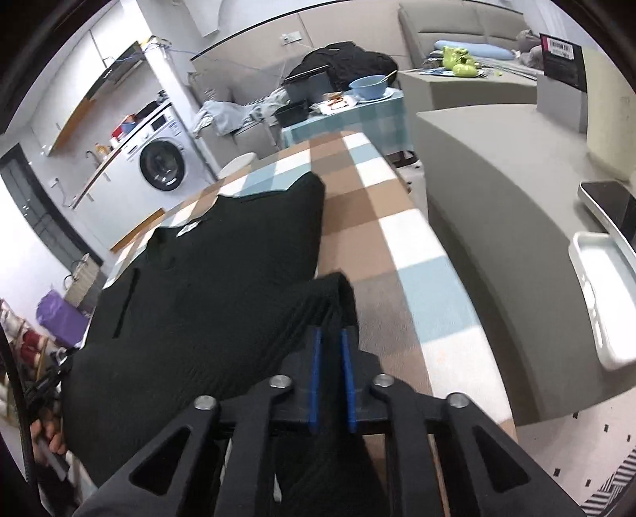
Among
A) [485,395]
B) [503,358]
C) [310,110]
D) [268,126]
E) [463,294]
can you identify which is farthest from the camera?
[268,126]

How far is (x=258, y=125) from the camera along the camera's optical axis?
185.5cm

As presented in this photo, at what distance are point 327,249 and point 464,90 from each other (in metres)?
0.662

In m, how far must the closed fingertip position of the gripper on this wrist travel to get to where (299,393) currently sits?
0.053

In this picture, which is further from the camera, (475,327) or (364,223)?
(364,223)

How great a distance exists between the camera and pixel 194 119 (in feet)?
5.888

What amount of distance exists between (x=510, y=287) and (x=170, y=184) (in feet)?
10.285

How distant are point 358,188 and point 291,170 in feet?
0.568

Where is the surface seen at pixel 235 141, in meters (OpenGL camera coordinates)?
(-0.851, 1.256, -1.951)

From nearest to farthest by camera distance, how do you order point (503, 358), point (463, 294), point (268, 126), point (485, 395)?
point (485, 395) < point (463, 294) < point (503, 358) < point (268, 126)

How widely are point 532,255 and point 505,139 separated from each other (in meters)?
0.141

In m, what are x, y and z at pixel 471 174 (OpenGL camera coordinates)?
(0.159, 0.108, -0.216)

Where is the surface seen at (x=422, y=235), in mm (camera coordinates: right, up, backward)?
(93, 37, -220)

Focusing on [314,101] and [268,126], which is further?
[268,126]

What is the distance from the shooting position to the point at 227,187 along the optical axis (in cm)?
48.9

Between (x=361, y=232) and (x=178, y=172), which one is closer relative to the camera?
(x=361, y=232)

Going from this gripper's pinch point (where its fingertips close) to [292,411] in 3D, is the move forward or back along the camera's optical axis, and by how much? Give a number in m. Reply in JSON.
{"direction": "back", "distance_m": 0.059}

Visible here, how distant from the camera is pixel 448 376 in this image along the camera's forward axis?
137 mm

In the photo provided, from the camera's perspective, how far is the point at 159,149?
80.06 inches

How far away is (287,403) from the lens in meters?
0.073

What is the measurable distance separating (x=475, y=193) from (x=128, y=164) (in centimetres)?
342.3

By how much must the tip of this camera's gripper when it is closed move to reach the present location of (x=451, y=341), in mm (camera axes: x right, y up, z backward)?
(88, -11, -23)

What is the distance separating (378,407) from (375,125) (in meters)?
1.312

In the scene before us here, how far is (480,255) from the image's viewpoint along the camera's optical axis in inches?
10.25

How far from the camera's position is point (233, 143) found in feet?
6.453

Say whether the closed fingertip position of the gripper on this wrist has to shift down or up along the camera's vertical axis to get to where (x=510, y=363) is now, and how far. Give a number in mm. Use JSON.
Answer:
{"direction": "down", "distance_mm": 73}

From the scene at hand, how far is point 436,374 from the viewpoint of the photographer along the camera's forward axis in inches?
5.58
